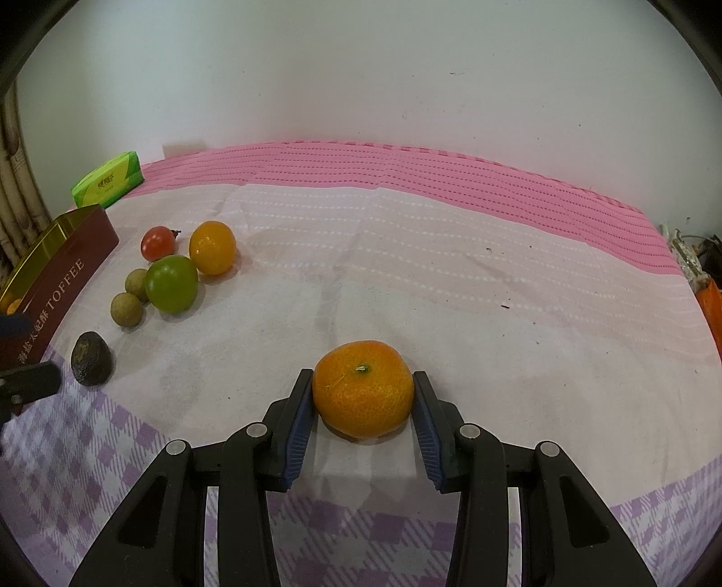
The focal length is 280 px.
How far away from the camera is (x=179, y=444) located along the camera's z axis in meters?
0.06

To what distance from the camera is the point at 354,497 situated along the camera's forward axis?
9.3 centimetres

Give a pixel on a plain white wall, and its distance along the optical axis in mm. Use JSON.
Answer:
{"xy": [361, 81], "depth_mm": 282}

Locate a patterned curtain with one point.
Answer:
(18,190)

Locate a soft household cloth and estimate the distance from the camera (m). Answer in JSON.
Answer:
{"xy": [406, 172], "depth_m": 0.282}

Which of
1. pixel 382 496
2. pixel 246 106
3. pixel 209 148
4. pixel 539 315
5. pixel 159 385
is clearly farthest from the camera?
pixel 209 148

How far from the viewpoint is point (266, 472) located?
0.06 metres

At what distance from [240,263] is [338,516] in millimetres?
166

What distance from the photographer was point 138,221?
237mm

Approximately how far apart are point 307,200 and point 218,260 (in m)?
0.11

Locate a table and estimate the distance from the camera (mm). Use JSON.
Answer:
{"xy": [451, 280], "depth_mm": 173}

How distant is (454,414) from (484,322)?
82mm

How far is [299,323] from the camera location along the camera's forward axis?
0.15 m

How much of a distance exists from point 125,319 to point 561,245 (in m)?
0.36

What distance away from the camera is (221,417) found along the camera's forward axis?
0.11m

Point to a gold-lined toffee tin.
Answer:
[59, 271]

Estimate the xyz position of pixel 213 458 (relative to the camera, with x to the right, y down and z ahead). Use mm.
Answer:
(-45, 46, 66)

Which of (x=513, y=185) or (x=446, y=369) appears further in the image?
(x=513, y=185)

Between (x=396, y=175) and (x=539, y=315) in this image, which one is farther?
(x=396, y=175)

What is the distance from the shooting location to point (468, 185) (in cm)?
26.9

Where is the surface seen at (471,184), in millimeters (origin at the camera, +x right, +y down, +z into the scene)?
(121, -134, 270)

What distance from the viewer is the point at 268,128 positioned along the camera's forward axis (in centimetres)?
35.0

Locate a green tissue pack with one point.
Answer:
[107,185]
